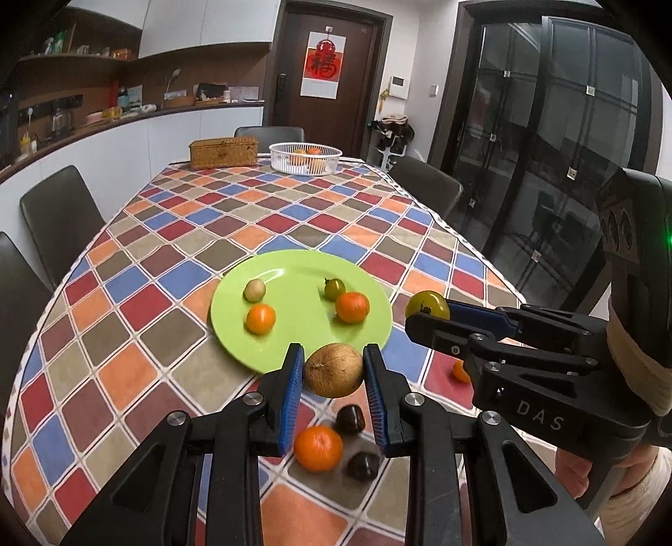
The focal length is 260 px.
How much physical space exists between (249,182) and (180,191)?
20.6 centimetres

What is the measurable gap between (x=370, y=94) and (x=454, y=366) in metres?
2.433

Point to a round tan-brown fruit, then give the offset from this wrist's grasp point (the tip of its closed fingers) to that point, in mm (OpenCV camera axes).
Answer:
[334,370], offset (1, 1, -25)

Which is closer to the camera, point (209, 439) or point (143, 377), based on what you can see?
point (209, 439)

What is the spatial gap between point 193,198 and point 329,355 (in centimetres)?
63.2

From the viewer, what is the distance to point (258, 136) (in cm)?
107.9

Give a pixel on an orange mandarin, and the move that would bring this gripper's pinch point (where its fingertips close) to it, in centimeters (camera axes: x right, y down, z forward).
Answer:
[318, 447], offset (-1.1, 8.8, 3.8)

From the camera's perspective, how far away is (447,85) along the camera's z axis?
4.380ft

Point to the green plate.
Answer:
(294, 336)

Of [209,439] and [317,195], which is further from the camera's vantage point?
[317,195]

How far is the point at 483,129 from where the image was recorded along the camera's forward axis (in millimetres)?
1309

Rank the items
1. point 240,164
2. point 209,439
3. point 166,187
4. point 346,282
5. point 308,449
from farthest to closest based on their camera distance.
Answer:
point 240,164
point 166,187
point 346,282
point 308,449
point 209,439

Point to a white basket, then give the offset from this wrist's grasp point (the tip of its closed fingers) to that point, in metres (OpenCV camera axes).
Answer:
[305, 158], offset (-0.084, -0.431, 0.603)

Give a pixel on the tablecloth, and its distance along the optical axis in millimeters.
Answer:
(126, 336), 240 millimeters

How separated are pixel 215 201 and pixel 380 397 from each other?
61.3cm

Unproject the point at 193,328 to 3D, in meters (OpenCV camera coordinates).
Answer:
(-0.165, 0.051, 0.273)

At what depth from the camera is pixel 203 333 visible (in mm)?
271

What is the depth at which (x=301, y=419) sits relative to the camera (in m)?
0.215

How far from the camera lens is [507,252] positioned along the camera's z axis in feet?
4.237

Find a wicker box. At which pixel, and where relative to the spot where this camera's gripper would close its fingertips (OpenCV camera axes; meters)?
(224, 152), offset (-0.387, -0.507, 0.642)

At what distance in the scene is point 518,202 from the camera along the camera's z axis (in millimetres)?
1140

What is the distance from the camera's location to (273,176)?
74.9cm

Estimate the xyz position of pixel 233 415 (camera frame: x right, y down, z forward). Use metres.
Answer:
(-0.031, 0.040, 0.069)
